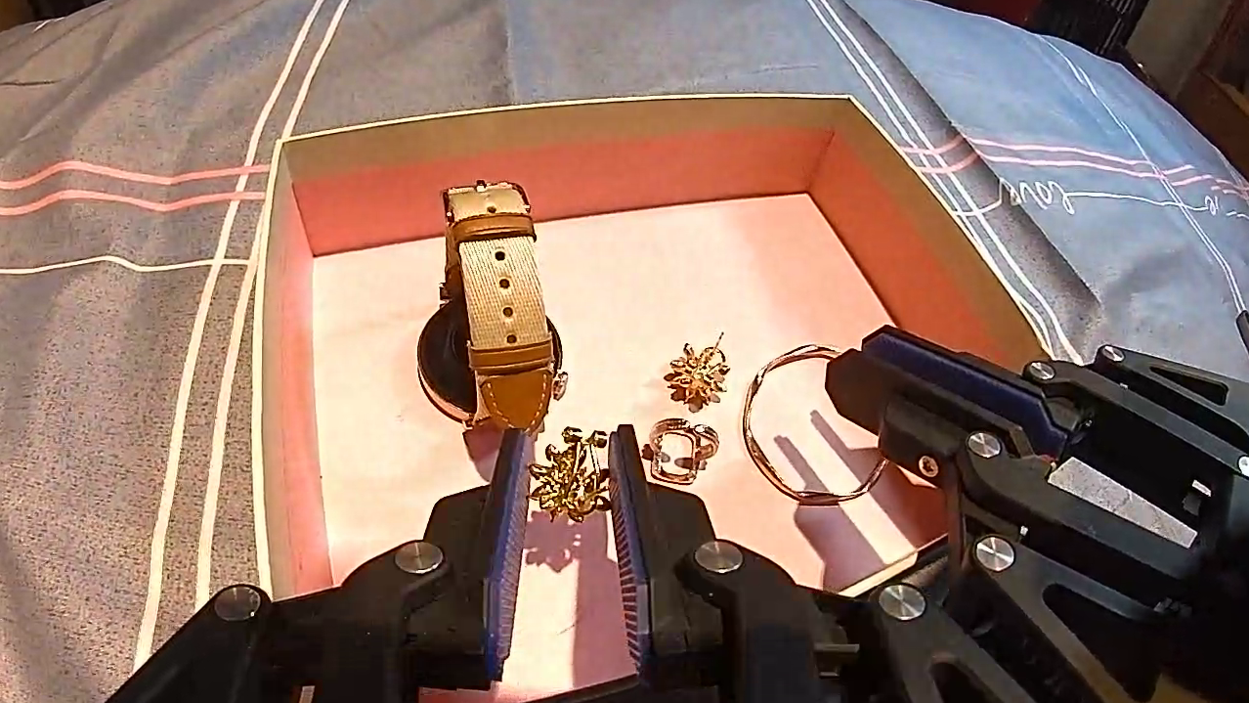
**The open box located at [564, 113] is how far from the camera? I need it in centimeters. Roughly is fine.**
roughly 17 cm

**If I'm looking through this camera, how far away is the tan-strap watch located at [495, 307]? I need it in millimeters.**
roughly 123 mm

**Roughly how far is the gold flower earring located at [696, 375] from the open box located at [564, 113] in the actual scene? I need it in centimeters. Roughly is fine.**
roughly 9 cm

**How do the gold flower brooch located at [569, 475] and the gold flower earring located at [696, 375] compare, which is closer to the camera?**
the gold flower brooch

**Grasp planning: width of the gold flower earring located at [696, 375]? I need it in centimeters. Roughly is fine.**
roughly 2 cm

